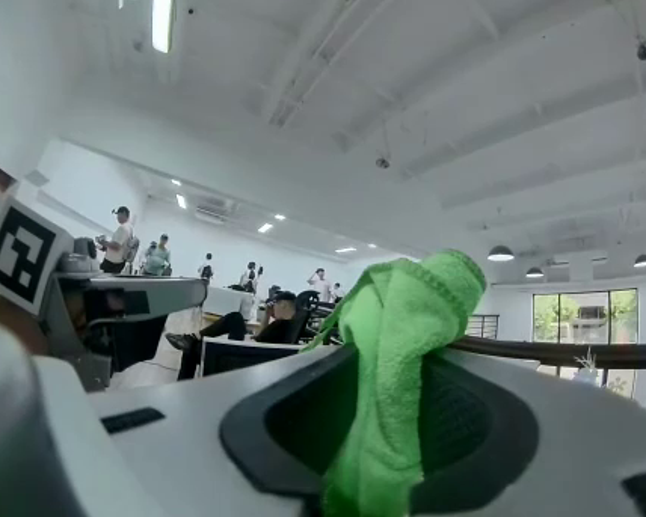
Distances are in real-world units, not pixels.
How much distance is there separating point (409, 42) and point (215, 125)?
2.727 m

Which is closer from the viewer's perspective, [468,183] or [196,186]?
[196,186]

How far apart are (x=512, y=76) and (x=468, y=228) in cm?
419.0

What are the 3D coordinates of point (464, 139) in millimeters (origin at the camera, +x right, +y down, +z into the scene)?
(2090, -1822, 2689)

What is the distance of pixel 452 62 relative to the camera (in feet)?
5.239

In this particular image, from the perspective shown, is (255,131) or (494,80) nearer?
(494,80)

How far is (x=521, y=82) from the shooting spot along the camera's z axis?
1.446 meters

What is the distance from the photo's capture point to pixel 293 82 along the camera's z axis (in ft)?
7.411

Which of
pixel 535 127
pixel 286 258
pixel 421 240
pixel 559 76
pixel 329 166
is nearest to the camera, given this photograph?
pixel 559 76

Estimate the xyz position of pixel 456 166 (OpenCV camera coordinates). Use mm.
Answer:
(2275, -1599, 3243)

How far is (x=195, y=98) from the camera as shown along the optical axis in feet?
8.867

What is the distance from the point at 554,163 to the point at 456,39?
106.34 inches

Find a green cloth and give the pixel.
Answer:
(397, 350)

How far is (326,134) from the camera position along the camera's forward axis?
3.365 metres

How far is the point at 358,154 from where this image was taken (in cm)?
364.3

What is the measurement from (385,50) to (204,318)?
318.9 centimetres

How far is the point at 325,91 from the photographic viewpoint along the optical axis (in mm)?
2454

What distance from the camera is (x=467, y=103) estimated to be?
2.061 metres
